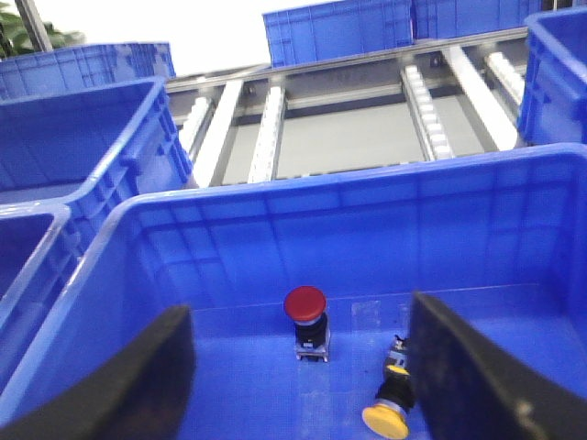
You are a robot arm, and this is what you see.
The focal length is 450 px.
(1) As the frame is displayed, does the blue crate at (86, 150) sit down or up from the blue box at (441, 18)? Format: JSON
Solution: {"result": "down"}
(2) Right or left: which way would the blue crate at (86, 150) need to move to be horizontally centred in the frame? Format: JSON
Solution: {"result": "right"}
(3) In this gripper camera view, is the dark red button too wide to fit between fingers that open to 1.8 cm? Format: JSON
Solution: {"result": true}
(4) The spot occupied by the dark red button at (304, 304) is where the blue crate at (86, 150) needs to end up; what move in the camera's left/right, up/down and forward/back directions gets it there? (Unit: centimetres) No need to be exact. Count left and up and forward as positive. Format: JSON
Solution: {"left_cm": -36, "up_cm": -19, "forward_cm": -36}
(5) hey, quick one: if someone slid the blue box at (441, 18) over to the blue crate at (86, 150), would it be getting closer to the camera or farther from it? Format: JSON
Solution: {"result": "closer"}
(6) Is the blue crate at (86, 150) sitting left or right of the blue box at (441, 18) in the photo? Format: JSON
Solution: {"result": "left"}
